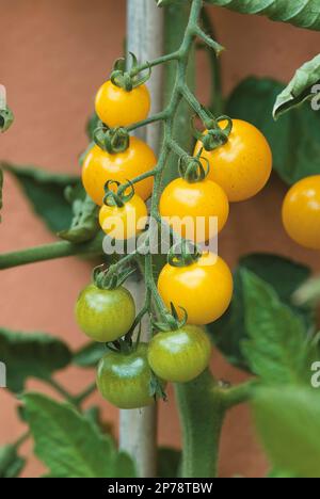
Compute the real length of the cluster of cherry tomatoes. 11.4 centimetres
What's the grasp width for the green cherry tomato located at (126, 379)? 2.0 centimetres
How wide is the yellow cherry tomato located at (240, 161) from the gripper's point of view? 2.9 centimetres
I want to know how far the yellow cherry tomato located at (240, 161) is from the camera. 43.6 centimetres
